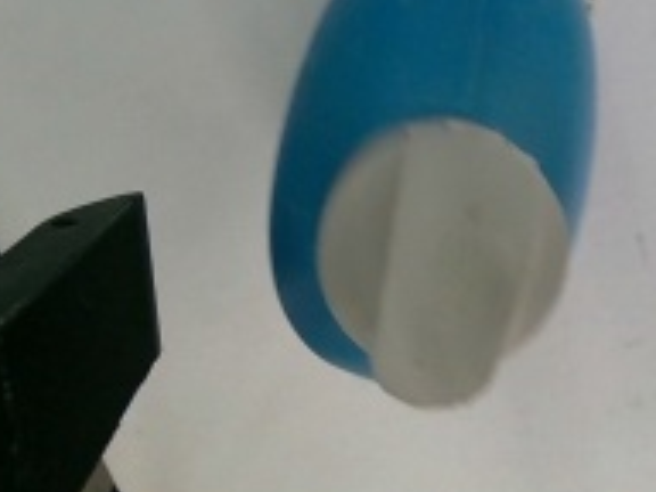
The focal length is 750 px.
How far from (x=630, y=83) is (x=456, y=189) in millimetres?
208

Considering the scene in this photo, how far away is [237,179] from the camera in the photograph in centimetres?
28.7

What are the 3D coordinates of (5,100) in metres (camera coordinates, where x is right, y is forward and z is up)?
(-0.119, 0.284, 0.055)

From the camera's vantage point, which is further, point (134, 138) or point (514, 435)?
point (514, 435)

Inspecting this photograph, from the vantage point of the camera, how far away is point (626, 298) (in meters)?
0.292

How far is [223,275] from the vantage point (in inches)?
11.77

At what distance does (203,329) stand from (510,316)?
0.752ft

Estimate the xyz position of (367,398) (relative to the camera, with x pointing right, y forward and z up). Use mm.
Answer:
(17, 311, -62)

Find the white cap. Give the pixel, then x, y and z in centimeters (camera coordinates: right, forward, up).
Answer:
(445, 257), at (1.4, 8.9, -0.1)

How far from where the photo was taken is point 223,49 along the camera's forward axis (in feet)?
0.897

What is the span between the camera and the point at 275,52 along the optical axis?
0.272m

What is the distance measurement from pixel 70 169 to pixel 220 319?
0.267 feet

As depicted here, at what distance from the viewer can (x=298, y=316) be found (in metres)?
0.130

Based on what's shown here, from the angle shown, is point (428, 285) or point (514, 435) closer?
point (428, 285)

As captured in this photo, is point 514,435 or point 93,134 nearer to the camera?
point 93,134

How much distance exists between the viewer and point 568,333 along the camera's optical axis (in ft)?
0.976

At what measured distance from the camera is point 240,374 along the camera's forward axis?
1.021 feet

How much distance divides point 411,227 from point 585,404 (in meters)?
0.246
